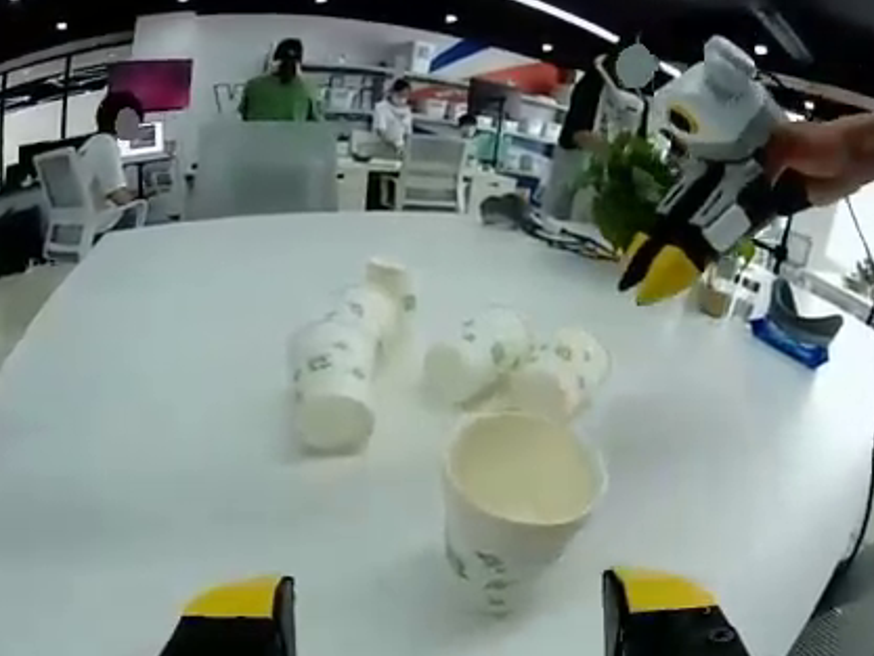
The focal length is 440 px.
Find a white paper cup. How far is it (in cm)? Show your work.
Location: (564, 372)
Endpoints: (531, 354), (587, 401)
Apparent span = √((587 - 531)² + (401 - 354)²) = 73 px
Physical span ≈ 6.1 cm
Depth = focal length · physical span / apparent span = 440 · 6.1 / 73 = 36.8 cm
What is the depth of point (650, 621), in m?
0.076
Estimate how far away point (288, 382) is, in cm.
37.7
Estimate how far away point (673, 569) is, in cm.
24.0
